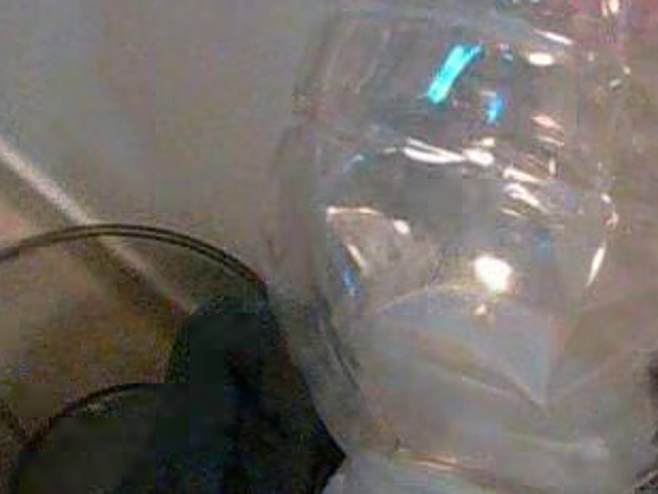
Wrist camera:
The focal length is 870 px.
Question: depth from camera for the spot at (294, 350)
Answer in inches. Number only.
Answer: 3.1

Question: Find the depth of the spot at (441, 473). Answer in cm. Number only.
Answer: 6.9

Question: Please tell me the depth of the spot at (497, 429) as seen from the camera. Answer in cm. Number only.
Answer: 6.8

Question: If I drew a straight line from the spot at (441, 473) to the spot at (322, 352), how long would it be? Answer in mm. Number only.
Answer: 15

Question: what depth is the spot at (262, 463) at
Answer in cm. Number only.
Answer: 7.0

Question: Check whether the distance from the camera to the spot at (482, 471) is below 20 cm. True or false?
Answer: True

